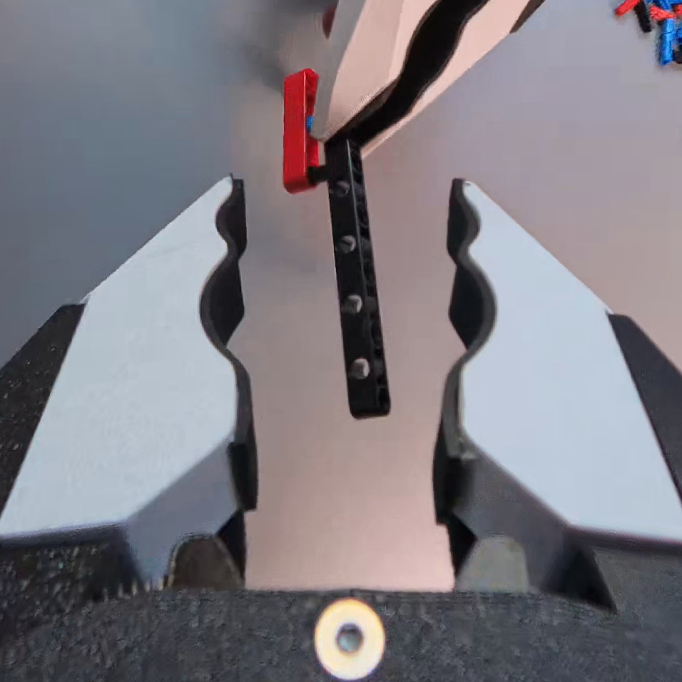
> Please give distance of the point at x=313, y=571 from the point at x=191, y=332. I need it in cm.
12.6 cm
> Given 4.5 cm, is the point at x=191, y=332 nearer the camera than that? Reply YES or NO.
NO
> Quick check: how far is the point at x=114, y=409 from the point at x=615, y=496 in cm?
6.2 cm
